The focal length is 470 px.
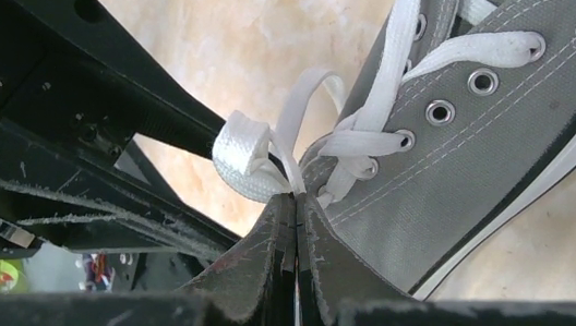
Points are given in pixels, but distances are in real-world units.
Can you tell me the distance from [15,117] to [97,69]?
3.5 centimetres

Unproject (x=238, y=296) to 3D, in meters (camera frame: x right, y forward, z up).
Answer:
(-0.008, 0.075, -0.021)

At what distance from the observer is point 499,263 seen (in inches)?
7.45

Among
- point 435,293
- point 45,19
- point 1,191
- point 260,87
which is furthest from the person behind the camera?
point 260,87

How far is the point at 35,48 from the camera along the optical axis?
0.511 feet

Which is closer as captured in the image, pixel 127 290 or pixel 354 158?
pixel 354 158

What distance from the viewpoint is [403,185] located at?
16.9cm

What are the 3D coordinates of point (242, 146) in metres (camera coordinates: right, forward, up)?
(-0.013, 0.143, 0.005)

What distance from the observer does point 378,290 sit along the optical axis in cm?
7.7

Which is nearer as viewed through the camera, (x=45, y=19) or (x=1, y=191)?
(x=45, y=19)

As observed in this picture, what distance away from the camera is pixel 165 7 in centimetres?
40.7

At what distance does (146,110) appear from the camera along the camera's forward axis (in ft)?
0.518

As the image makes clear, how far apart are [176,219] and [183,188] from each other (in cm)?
25.3

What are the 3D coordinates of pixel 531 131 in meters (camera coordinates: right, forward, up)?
(0.077, 0.145, 0.010)

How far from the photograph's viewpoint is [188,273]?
1.256 ft

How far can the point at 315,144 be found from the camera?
0.168 meters

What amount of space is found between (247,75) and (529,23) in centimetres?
21.0

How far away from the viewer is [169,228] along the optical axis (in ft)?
0.465

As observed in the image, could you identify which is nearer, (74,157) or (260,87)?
(74,157)

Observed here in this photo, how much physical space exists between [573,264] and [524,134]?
0.058 meters

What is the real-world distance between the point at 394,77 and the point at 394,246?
0.219 feet

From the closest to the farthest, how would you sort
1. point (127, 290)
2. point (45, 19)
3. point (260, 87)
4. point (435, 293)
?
point (45, 19) → point (435, 293) → point (260, 87) → point (127, 290)

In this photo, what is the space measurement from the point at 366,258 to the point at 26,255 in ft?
1.258
